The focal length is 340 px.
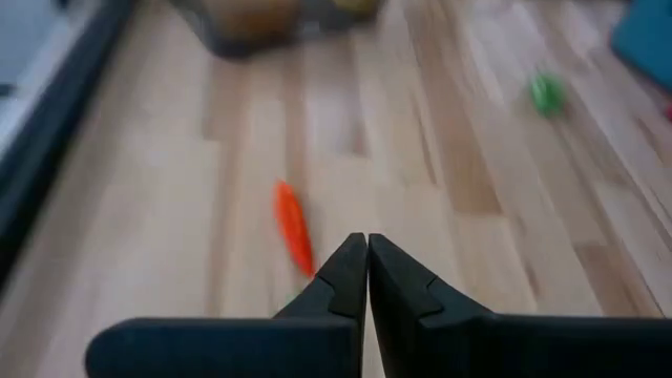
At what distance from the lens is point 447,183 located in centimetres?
23.6

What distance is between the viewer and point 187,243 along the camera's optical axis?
0.600 feet

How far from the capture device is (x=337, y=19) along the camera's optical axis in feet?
0.998

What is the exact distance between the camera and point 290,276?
0.599ft

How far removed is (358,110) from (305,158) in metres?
0.064

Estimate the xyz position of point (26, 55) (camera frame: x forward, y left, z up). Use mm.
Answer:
(236, 217, 95)

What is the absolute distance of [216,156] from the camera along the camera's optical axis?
21.6 centimetres

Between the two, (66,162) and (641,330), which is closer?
(641,330)

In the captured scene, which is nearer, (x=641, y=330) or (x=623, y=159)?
(x=641, y=330)

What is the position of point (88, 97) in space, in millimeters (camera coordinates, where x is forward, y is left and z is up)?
(221, 164, 62)

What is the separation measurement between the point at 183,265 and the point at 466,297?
15.4cm

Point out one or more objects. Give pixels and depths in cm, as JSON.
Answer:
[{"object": "thin orange carrot-like toy", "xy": [295, 228], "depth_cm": 18.9}]

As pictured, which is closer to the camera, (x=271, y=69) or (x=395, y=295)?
(x=395, y=295)

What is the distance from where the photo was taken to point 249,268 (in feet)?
0.595

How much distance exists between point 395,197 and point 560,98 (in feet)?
0.698

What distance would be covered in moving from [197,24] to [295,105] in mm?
100

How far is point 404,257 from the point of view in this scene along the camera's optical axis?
8.5 cm

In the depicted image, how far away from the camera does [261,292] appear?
0.176 meters
